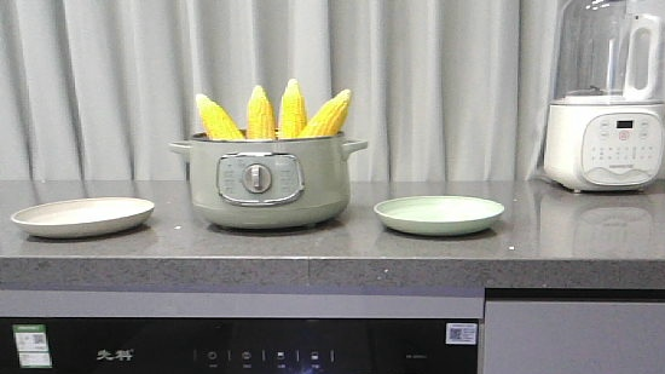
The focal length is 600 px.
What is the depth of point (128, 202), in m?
1.011
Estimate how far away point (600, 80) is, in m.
1.169
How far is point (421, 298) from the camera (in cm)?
78.6
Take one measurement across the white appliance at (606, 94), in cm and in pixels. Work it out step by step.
Real span: about 21.4 cm
Edges: (554, 93), (660, 97)
Span in pixels = sqrt((660 - 554)^2 + (97 - 93)^2) = 106 px
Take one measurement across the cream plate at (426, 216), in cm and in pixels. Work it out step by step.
Real span: about 17.1 cm
Edges: (379, 216), (498, 216)
Span in pixels = 498 - 379 = 119 px
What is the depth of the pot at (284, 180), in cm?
90.0
